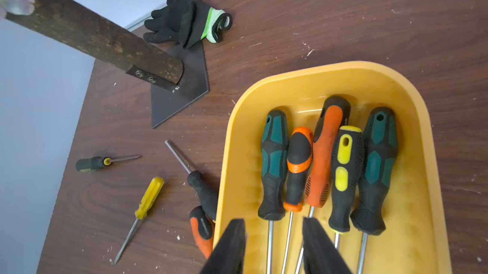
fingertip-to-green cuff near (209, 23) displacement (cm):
left 9.8, up 6.4 and forward 32.0
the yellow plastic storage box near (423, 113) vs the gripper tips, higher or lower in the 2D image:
higher
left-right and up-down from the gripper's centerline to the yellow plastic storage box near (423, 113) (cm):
right 10.3 and up 3.0
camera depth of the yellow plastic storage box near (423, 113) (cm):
13.3
